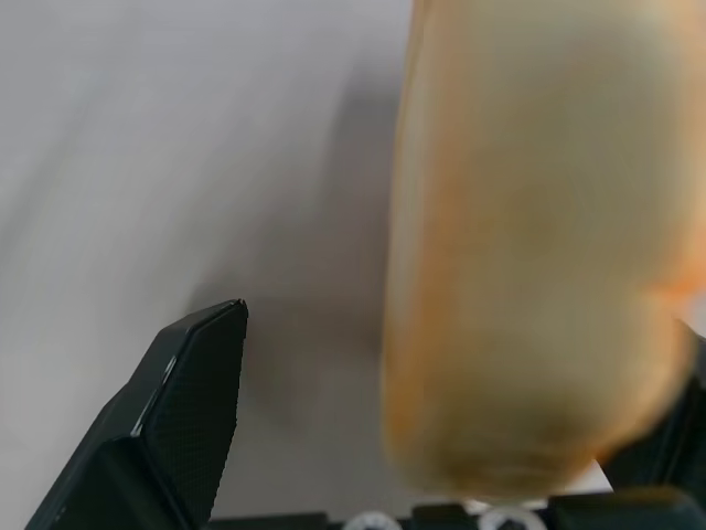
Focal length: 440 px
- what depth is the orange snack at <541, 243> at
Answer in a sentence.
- The distance between the lens and the orange snack at <541, 243> is 6 cm.
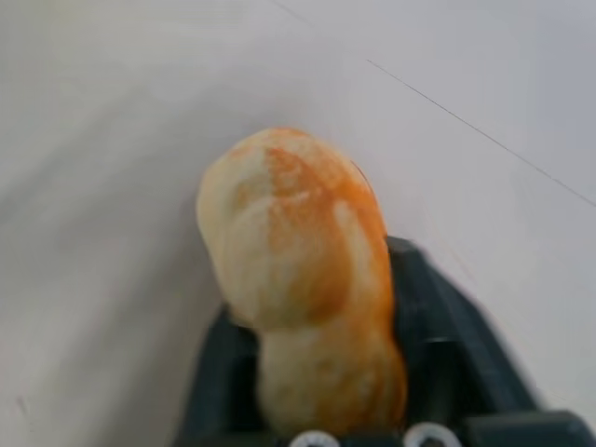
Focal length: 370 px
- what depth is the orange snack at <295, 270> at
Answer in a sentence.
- The distance between the lens and the orange snack at <295, 270> is 6 cm.
